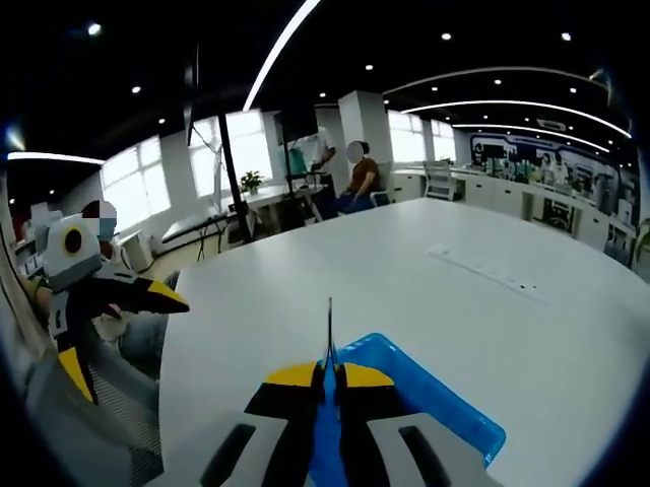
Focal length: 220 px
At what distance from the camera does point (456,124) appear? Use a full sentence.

From the viewpoint of this photo, point (456,124) is 460 cm away.

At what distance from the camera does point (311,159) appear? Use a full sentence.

From the viewpoint of this photo, point (311,159) is 240 cm away.

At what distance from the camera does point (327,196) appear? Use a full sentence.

From the viewpoint of this photo, point (327,196) is 241 cm away.

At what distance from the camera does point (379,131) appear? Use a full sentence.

From the viewpoint of this photo, point (379,131) is 334 cm away.

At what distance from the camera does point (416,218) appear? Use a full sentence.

From the viewpoint of this photo, point (416,218) is 70 cm away.

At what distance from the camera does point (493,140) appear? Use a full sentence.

From the viewpoint of this photo, point (493,140) is 413 cm away.

